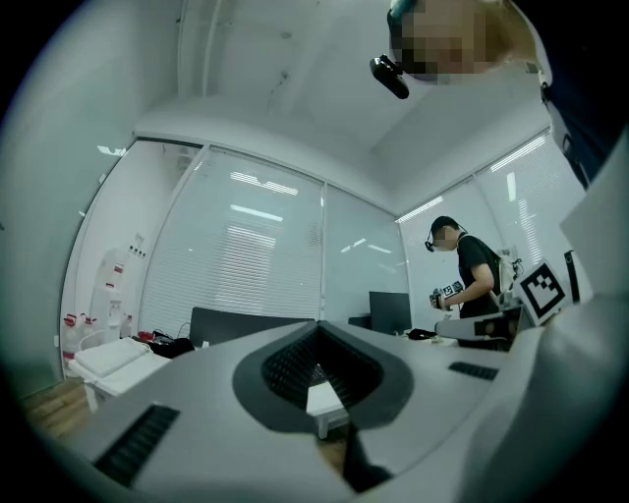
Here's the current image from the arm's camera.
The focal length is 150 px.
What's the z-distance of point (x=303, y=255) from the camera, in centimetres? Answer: 115.2
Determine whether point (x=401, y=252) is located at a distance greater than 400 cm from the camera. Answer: no
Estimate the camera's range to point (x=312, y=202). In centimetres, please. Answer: 136.6
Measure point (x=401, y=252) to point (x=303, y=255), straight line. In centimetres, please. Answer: 136.8
